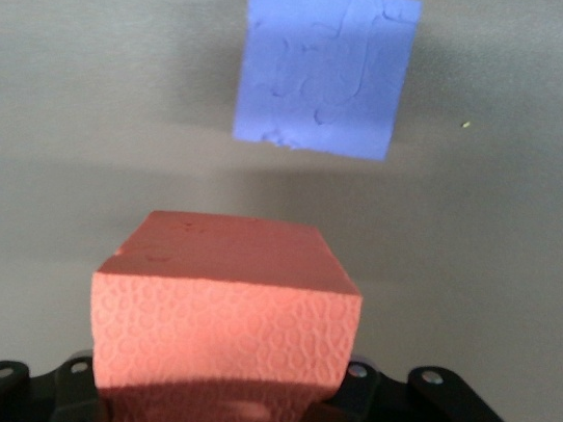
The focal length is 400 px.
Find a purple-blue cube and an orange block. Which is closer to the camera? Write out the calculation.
Purple-blue cube: at (327, 49), depth ~ 14.8 cm
Orange block: at (225, 316), depth ~ 9.4 cm
Comparison: 9.4 < 14.8
Closer to the camera: orange block
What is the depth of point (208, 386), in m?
0.10
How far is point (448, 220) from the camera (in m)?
0.23
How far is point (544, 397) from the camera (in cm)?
26.7
